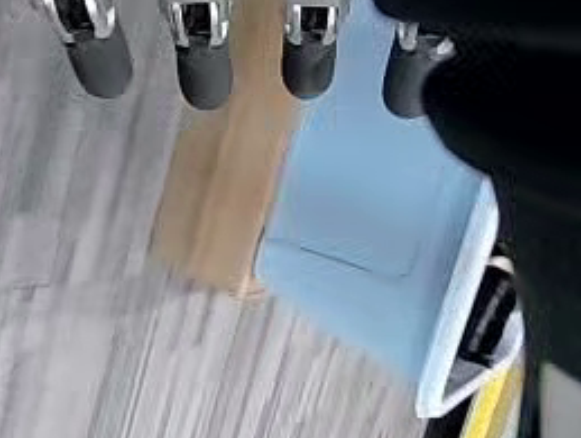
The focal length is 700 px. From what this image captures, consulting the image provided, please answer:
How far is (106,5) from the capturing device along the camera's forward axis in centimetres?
15.2

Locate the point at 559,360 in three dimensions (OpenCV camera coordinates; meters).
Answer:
(0.026, 0.014, 0.069)

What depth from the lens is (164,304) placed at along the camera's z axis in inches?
34.63

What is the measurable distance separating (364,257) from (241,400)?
52.3 centimetres

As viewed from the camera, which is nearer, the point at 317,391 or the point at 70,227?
the point at 70,227

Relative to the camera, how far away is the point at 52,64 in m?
0.624

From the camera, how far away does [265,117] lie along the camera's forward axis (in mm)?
747

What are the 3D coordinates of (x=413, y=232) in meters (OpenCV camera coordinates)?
(0.114, 0.013, 0.662)

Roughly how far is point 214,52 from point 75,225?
0.574 m

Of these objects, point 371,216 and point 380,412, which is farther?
point 380,412

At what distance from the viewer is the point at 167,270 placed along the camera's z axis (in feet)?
2.832

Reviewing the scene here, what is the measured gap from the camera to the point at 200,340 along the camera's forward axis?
0.974 metres

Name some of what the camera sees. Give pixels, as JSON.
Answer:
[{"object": "box", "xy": [375, 227]}]

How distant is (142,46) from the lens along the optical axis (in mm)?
709

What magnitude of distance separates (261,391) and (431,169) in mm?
636

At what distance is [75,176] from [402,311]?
1.134ft

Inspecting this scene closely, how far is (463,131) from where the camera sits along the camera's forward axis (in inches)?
2.74

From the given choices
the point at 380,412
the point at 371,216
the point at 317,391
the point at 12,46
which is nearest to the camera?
the point at 12,46
